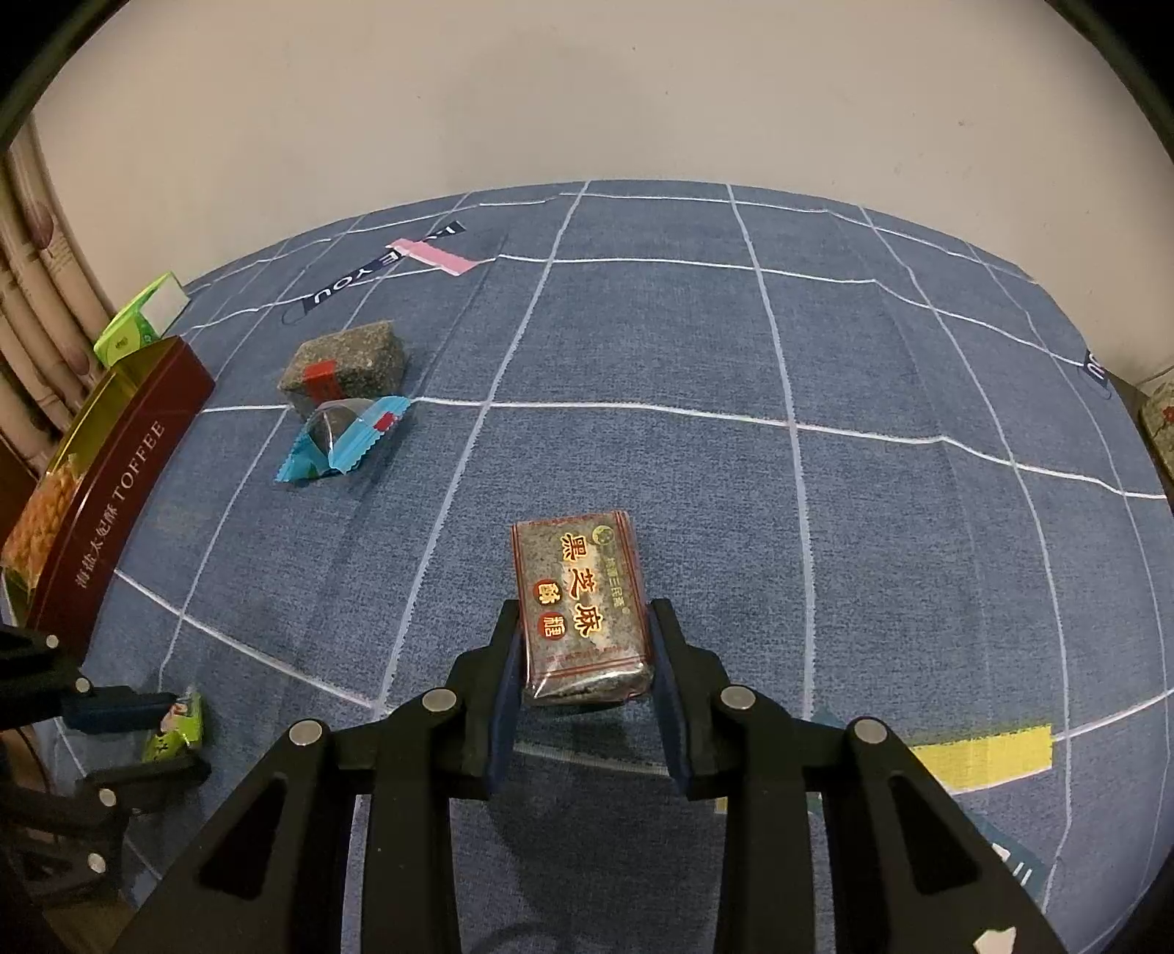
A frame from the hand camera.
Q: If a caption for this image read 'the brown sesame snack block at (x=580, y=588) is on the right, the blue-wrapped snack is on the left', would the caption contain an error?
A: no
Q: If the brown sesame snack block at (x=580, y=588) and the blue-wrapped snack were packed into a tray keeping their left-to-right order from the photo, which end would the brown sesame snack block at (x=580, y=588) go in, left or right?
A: right
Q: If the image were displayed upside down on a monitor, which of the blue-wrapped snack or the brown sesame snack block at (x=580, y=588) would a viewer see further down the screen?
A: the blue-wrapped snack
